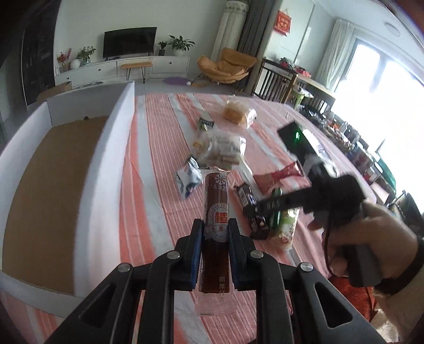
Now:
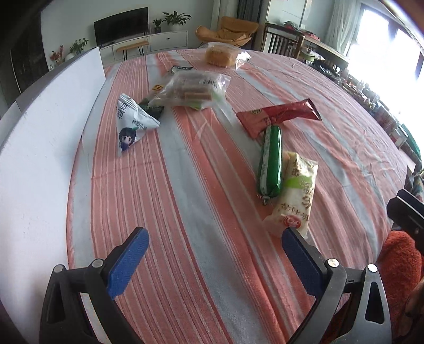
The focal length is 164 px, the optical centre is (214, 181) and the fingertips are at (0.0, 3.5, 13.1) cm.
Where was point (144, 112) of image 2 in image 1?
[200, 170]
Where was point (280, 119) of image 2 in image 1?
[279, 179]
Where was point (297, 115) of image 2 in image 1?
[290, 175]
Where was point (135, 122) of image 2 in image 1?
[197, 179]
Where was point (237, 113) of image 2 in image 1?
[254, 175]
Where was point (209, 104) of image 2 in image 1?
[235, 167]
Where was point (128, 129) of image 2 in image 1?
[194, 183]
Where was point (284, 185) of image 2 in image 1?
[280, 222]
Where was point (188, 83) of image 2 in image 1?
[224, 150]
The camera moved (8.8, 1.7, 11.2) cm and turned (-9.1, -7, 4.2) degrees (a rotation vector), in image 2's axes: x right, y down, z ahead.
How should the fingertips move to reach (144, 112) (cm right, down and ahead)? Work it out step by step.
Match in image 1: (200, 170)
Lens distortion: too large to triangulate
Depth by eye: about 16.0 cm
Right of the camera: about -7.9 cm
Down from the camera: about -7.9 cm
Offset = (right, down, depth) - fingertips = (-7.9, -7.9, 16.0) - (0.0, 3.5, 13.1) = (-7.9, -11.4, 2.9) cm
Between the fingers? no
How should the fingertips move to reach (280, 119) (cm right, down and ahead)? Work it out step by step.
Match in image 1: (279, 179)
Lens distortion: too large to triangulate
Depth by eye: about 18.4 cm
Right of the camera: about 8.4 cm
Down from the camera: about -7.9 cm
Offset = (right, down, depth) - fingertips = (8.4, -7.9, 18.4) - (0.0, 3.5, 13.1) = (8.4, -11.4, 5.3) cm
Between the fingers? no
